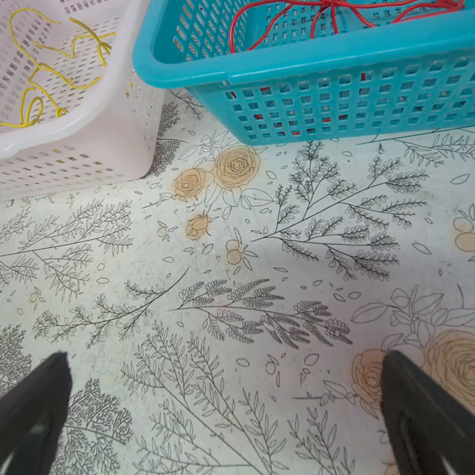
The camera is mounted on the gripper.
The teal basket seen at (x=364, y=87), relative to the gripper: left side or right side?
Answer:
right
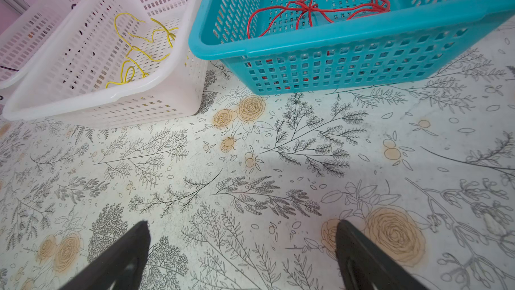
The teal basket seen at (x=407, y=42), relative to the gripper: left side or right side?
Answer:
right
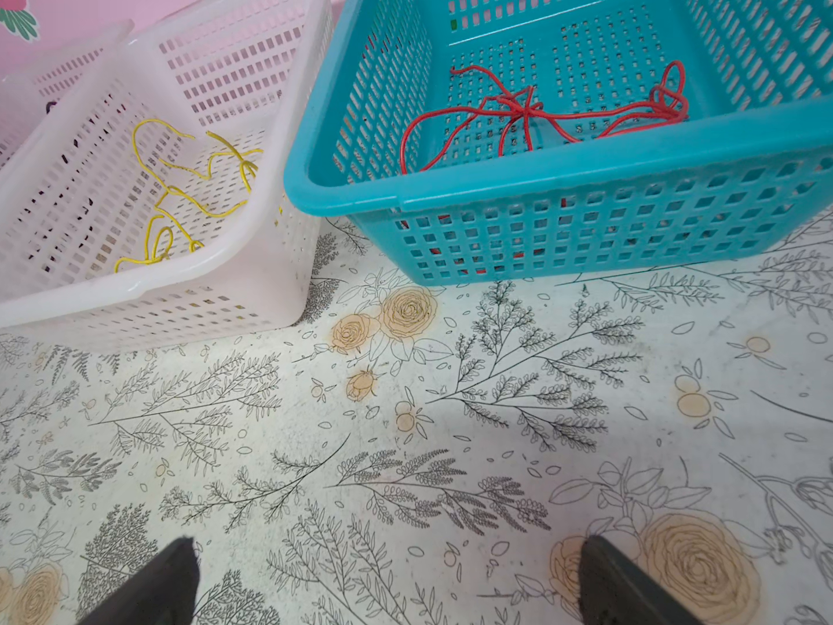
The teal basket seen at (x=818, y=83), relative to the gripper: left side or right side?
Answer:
right
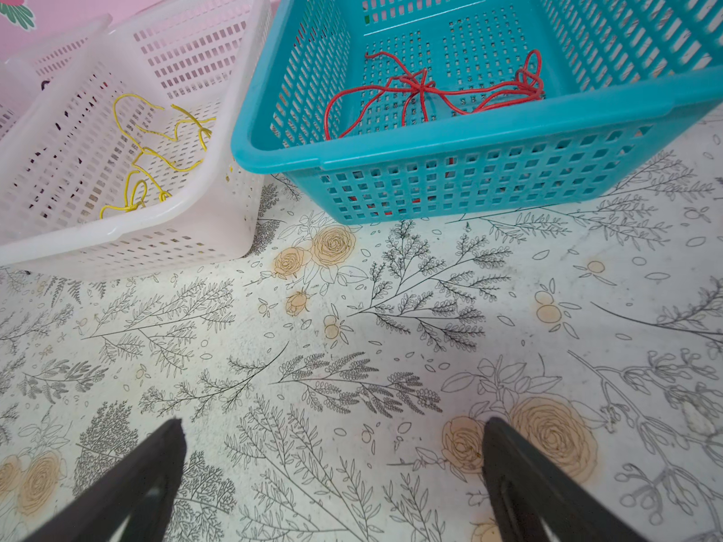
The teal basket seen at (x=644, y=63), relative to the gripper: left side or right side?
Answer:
right
